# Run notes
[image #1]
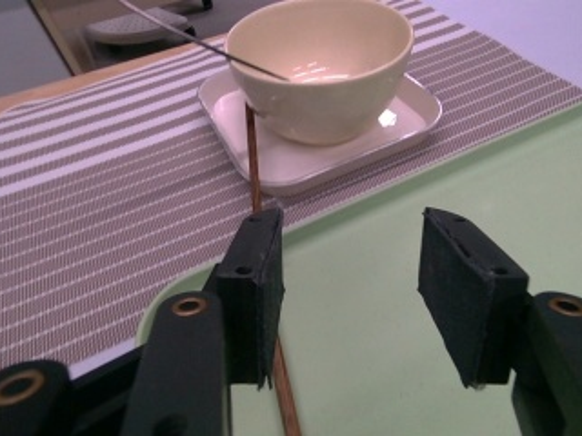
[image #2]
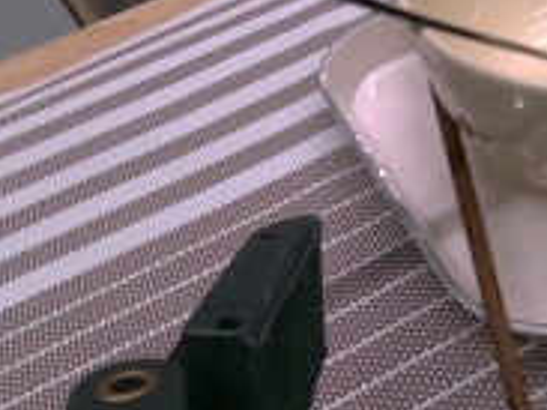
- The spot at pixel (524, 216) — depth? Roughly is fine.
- approximately 19 centimeters
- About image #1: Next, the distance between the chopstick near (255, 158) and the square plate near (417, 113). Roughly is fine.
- approximately 13 centimeters
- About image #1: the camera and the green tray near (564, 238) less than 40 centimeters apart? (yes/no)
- yes
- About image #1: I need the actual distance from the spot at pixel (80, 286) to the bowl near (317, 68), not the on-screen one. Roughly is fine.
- approximately 22 centimeters
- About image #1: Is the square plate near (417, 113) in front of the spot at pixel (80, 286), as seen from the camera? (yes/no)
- no
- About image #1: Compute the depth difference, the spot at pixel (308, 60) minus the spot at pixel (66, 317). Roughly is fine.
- approximately 9 centimeters
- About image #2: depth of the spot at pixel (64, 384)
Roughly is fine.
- approximately 21 centimeters
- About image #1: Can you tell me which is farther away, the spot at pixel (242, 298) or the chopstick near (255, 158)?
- the chopstick near (255, 158)
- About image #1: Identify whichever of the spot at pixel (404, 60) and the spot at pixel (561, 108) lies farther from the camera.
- the spot at pixel (561, 108)
